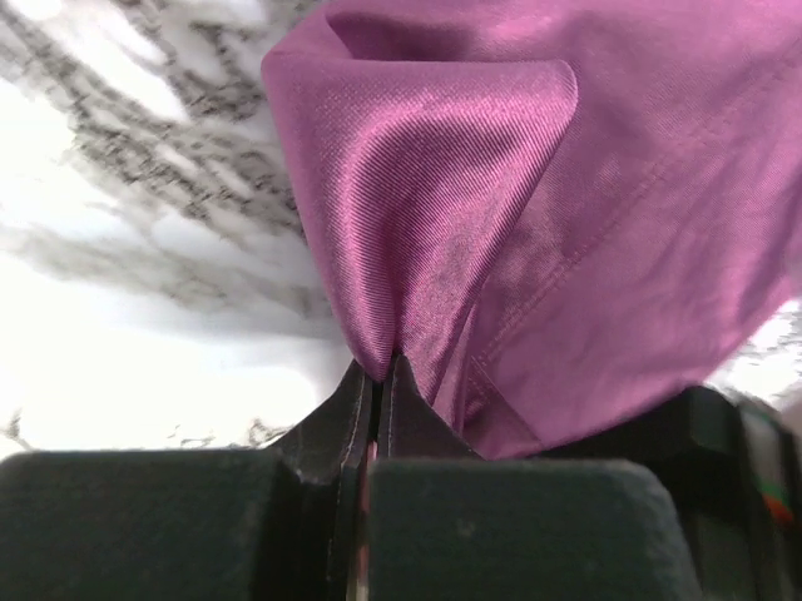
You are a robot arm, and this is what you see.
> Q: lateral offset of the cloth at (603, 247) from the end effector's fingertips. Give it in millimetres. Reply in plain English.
Something like 75 millimeters right.
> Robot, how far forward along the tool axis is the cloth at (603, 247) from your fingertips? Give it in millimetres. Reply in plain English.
43 millimeters ahead.
